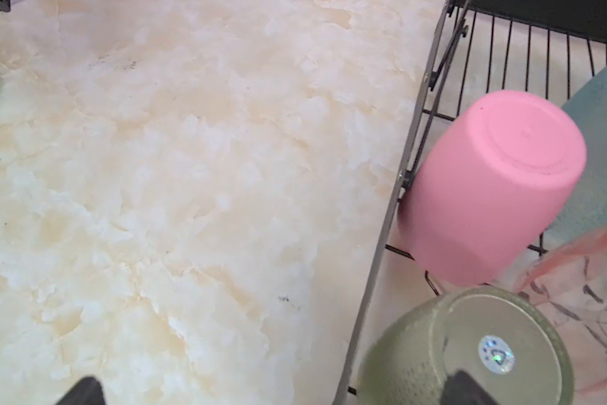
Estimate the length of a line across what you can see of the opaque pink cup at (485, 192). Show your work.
Real span ≈ 11.8 cm
Opposite edges: (423, 267), (557, 106)
Span in pixels = √((557 − 423)² + (267 − 106)²) = 209 px
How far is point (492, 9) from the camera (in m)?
0.427
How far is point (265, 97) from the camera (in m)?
0.402
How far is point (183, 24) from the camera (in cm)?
45.9
